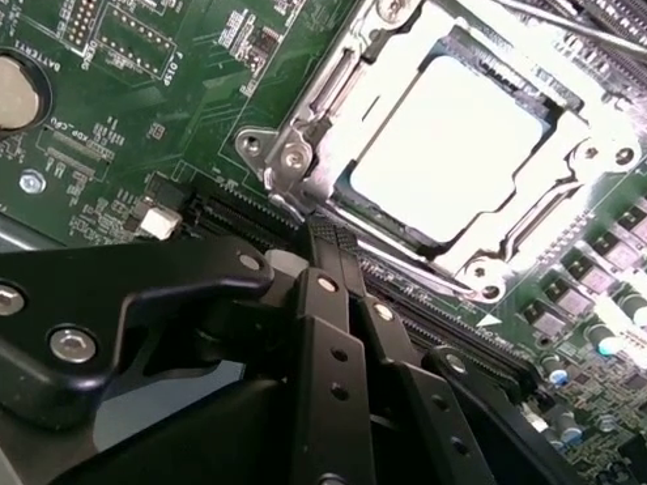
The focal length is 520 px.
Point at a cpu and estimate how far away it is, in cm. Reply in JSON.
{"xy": [448, 148], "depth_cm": 14.3}
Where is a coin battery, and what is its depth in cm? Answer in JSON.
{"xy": [1, 90], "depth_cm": 14.2}
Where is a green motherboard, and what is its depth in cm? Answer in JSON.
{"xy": [130, 50], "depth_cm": 14.1}
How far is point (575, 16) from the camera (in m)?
0.131
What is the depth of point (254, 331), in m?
0.110
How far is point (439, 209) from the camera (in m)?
0.153
